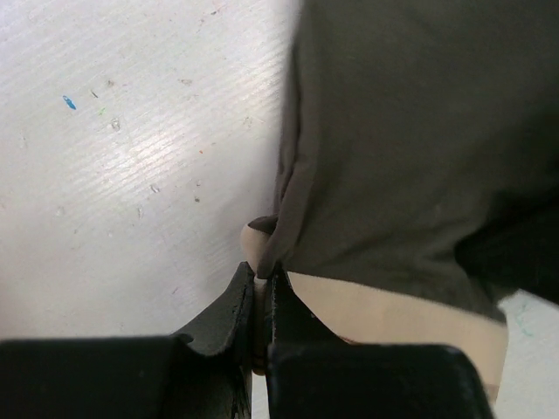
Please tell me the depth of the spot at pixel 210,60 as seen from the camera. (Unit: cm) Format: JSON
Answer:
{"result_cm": 13.7}
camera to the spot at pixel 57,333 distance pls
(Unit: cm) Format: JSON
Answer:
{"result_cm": 15.4}
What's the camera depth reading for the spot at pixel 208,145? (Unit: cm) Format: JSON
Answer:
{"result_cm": 14.4}
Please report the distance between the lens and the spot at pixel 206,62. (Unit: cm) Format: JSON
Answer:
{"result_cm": 13.8}
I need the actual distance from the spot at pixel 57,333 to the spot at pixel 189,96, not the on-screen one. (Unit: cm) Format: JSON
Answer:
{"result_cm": 12.3}
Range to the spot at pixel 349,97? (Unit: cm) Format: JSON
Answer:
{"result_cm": 14.4}
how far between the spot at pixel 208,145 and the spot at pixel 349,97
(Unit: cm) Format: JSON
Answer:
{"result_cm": 6.3}
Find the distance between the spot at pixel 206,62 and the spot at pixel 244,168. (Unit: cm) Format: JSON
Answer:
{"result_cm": 4.6}
